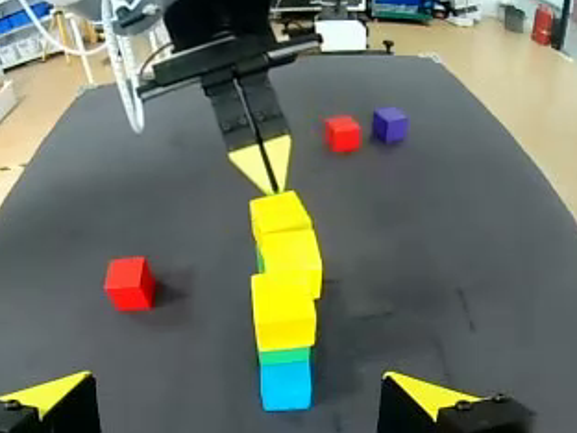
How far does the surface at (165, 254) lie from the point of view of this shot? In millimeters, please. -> 335 mm
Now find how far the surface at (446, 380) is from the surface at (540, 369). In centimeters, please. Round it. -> 8 cm
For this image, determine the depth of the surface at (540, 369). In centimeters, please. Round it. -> 23 cm
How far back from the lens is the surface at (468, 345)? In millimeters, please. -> 256 mm
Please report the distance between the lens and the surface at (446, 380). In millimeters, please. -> 238 mm
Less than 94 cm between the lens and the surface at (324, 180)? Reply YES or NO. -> YES
